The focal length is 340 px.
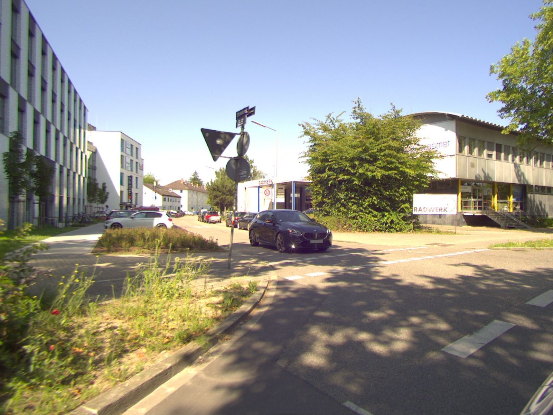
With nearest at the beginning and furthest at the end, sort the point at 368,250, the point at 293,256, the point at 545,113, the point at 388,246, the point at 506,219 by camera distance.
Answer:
the point at 293,256 < the point at 368,250 < the point at 388,246 < the point at 545,113 < the point at 506,219

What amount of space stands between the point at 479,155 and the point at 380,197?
1381 cm

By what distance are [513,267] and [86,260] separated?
10.6 meters

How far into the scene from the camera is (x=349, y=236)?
18719 millimetres

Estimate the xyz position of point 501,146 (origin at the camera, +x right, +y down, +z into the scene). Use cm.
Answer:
(2107, -547, 3133)

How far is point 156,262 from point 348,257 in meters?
5.24

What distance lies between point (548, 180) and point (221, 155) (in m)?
41.0

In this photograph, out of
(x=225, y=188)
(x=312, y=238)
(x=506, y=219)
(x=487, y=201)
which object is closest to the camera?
(x=312, y=238)

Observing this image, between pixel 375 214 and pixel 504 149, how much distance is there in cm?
1848

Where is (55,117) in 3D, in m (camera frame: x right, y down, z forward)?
(-25.02, -9.83, 39.66)

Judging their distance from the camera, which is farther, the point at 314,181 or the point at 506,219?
the point at 506,219

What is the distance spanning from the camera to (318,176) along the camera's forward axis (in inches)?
946

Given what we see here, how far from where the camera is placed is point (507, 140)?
3135cm

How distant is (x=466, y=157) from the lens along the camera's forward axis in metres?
28.0

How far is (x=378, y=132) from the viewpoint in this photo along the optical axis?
841 inches

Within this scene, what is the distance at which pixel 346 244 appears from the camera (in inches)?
568

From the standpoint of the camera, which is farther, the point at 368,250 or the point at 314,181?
the point at 314,181

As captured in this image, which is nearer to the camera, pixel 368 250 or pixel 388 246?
pixel 368 250

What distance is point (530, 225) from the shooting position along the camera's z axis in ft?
90.7

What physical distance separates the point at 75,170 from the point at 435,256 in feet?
181

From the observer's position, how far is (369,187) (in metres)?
21.2

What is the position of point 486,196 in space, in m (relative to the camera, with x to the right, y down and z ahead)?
(19.60, -0.94, 31.23)

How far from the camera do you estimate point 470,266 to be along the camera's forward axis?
8.46 meters
